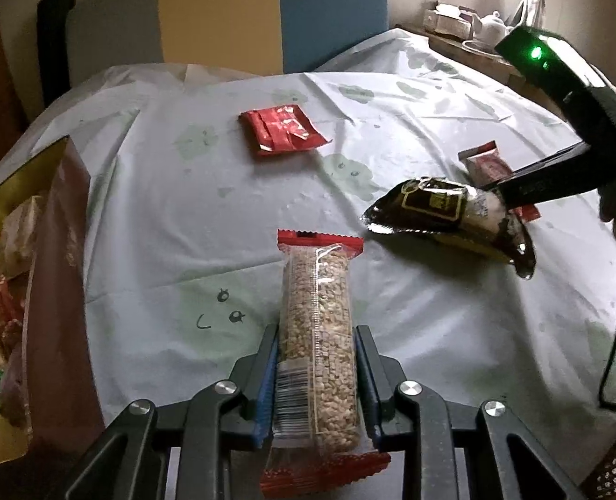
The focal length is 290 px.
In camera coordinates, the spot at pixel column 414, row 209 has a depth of 17 centimeters.
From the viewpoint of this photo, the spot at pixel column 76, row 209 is 17 centimeters away.
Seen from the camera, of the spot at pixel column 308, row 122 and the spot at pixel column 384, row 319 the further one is the spot at pixel column 308, row 122.
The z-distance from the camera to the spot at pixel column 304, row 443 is 7 centimeters.
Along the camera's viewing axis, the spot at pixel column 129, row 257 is 16 centimeters out.
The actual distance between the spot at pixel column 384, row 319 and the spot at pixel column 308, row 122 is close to 20 centimeters.
